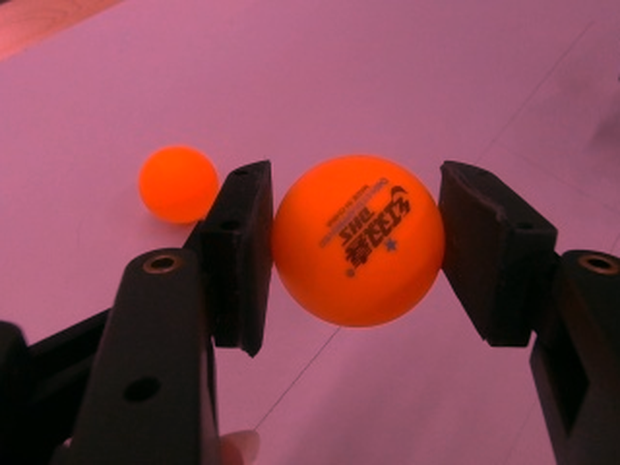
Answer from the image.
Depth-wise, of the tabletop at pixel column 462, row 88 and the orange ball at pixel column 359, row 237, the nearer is the orange ball.
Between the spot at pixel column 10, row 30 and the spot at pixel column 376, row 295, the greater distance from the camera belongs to the spot at pixel column 10, row 30.
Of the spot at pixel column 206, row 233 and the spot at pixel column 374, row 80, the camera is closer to the spot at pixel column 206, row 233.
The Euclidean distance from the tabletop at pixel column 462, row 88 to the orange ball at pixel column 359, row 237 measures 25.1 cm.
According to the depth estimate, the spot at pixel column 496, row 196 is 9.1 cm from the camera.
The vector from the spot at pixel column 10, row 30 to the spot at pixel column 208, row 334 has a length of 40.7 cm.
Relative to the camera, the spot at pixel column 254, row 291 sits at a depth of 8.8 cm.
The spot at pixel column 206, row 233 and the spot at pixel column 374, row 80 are 25.6 cm apart.
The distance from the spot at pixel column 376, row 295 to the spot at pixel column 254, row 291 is 3.1 cm.
